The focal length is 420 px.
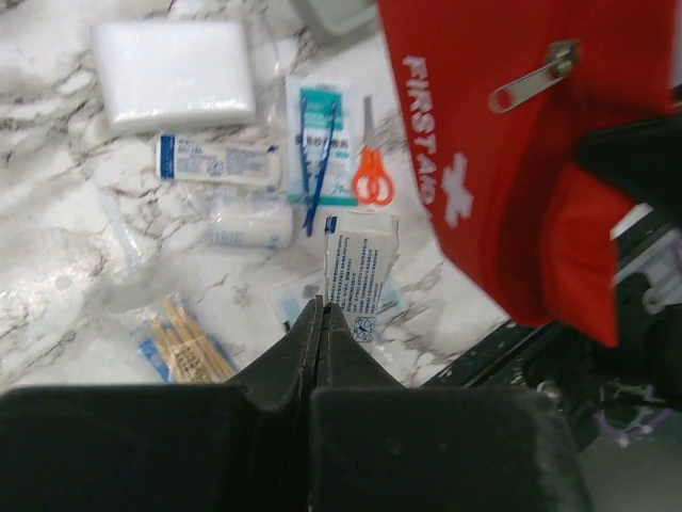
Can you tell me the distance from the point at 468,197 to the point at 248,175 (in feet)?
0.56

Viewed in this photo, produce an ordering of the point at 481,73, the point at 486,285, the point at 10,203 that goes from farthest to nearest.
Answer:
the point at 10,203 > the point at 486,285 > the point at 481,73

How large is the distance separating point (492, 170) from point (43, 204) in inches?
10.50

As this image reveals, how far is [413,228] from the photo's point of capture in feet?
1.18

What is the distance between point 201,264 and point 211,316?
3.8 cm

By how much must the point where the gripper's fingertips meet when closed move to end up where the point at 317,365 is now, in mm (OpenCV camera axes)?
(1, 4, -58)

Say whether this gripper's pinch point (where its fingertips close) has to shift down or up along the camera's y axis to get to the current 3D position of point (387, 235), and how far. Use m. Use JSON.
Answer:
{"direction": "up", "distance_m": 0.028}

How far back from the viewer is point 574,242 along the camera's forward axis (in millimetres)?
183

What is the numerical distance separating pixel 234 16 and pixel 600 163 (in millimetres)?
275

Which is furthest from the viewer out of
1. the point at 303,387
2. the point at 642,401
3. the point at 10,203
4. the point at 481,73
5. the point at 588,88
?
the point at 642,401

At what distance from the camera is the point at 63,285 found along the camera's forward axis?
0.863 ft

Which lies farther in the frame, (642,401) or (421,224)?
(642,401)

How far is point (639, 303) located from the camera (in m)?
0.45

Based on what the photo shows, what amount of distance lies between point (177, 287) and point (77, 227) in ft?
0.24

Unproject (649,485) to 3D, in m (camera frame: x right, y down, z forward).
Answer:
(0.336, 0.246, 0.454)

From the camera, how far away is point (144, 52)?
266 millimetres

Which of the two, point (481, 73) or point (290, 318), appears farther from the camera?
point (290, 318)

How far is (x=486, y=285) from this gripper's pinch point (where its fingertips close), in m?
0.09

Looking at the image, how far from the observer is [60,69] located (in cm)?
26.7

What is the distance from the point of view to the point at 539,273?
0.20 metres

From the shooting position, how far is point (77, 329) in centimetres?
26.5

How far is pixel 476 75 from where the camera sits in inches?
6.56

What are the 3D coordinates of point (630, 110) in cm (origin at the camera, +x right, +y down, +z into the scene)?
(10.3, -5.4, 14.9)

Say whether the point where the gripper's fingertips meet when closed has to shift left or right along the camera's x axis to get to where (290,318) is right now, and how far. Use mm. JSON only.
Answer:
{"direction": "left", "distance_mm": 34}

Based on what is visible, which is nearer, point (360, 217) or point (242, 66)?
point (360, 217)

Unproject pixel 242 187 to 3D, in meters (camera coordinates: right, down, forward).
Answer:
(-0.074, -0.053, 0.302)

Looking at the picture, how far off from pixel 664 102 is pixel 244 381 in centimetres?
16.2
